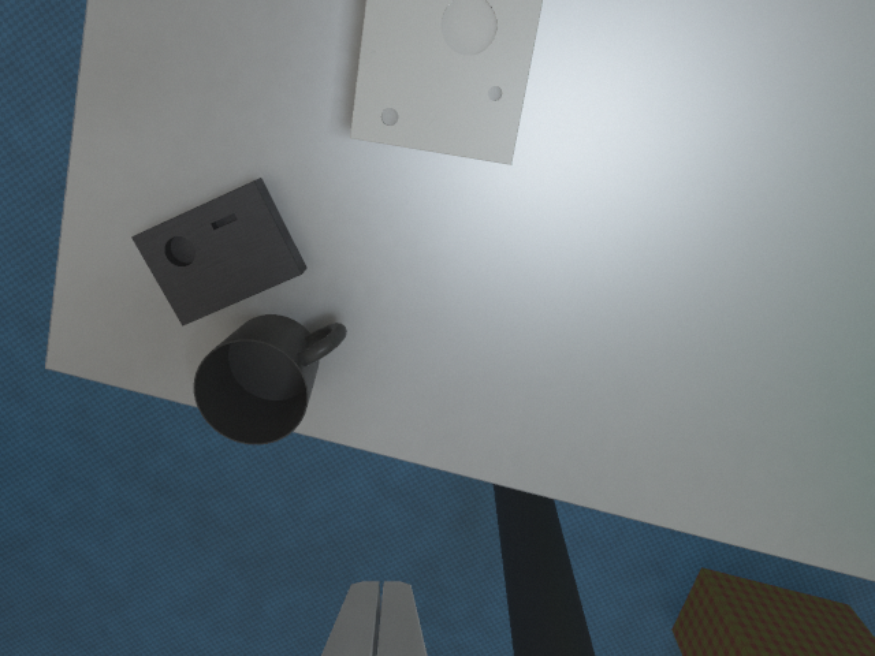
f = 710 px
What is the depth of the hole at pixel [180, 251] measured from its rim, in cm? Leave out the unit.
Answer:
1.1
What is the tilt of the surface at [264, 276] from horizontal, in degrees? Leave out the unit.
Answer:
0
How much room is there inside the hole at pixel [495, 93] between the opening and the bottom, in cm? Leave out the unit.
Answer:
0.5
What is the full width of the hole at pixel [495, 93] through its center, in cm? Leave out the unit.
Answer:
0.8
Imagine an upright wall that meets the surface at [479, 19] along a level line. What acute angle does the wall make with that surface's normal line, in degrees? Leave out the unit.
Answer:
0
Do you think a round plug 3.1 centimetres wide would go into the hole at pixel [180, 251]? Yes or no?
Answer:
no
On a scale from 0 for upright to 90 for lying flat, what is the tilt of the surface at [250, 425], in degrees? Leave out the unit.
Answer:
4
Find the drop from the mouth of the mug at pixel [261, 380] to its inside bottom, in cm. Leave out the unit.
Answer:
6.0
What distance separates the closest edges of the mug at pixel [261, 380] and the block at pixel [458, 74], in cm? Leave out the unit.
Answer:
12.2
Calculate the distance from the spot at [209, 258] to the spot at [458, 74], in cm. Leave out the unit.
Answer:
20.5
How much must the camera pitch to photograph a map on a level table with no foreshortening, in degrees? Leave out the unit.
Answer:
18
